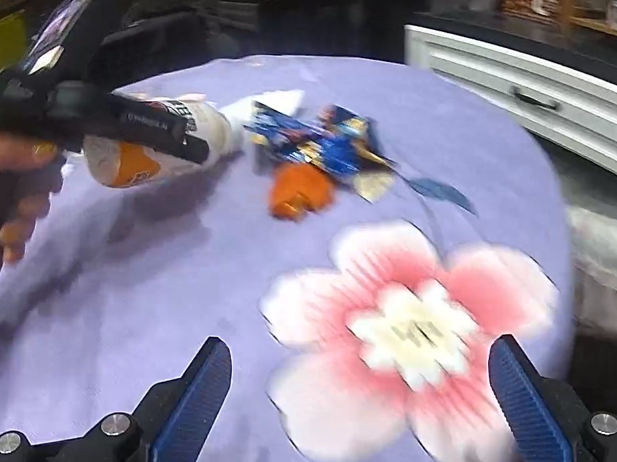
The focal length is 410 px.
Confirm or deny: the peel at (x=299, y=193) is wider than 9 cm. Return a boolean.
false
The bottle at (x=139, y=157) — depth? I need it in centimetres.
The camera is 23.2 cm from the bottle at (x=139, y=157).
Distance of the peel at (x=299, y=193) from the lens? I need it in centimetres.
I'd say 28.3 cm.
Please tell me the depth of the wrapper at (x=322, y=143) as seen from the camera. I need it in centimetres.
Roughly 29.1 cm from the viewpoint.
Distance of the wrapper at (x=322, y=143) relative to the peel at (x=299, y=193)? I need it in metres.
Best guess: 0.041 m.
